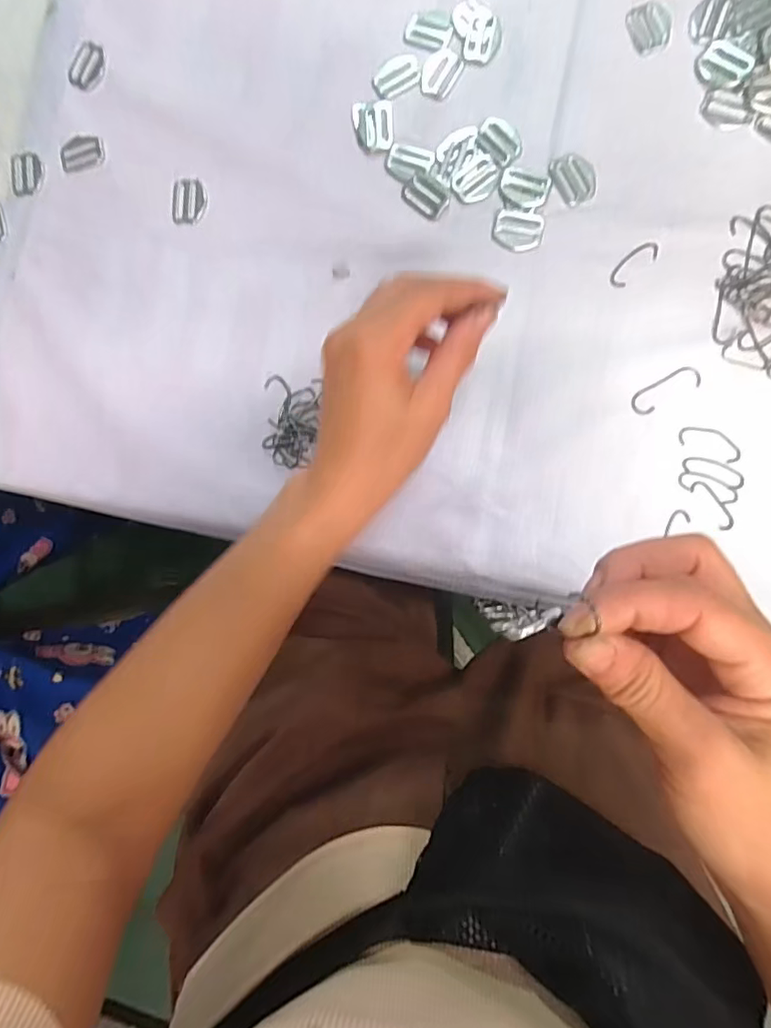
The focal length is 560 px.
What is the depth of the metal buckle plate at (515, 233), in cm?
36.9
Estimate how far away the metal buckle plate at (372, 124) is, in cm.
38.7
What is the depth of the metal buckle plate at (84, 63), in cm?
41.0
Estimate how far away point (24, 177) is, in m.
0.406
